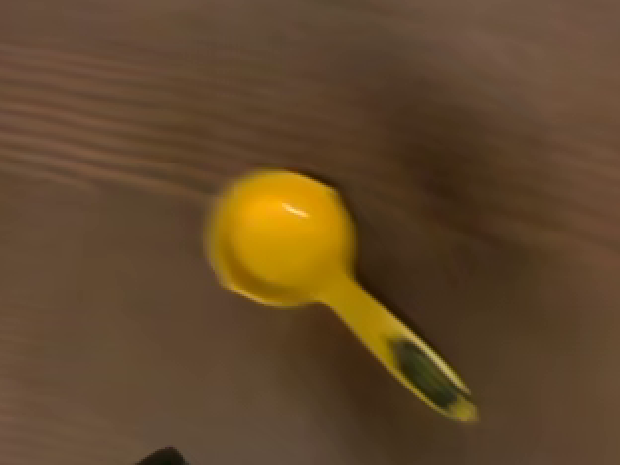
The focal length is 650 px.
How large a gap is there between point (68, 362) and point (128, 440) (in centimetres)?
4.9

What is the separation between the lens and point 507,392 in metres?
0.307

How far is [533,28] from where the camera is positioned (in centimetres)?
38.7

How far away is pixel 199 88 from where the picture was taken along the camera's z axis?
386mm

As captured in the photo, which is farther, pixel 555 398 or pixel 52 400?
pixel 52 400

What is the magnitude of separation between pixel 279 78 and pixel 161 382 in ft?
0.589

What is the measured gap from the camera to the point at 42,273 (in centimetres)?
35.1

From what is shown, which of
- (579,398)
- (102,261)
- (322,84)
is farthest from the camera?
(322,84)

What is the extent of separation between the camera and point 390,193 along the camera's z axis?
0.352 meters

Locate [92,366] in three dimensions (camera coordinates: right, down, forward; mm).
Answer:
(-102, 65, 331)

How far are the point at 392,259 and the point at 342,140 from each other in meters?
0.075

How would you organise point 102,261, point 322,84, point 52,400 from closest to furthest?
point 52,400 → point 102,261 → point 322,84

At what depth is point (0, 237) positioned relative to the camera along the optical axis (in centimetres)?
36.0

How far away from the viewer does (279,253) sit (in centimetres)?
31.7

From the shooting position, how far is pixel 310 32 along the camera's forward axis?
0.395m

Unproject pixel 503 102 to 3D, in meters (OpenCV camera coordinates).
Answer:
(0.114, -0.077, 0.369)

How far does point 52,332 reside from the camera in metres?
0.339

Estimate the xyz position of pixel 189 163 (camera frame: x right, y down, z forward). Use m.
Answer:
(-0.062, -0.036, 0.368)

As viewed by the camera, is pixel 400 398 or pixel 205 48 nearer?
pixel 400 398

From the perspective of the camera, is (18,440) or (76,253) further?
(76,253)

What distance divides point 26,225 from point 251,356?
136mm

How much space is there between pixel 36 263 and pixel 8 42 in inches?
5.40
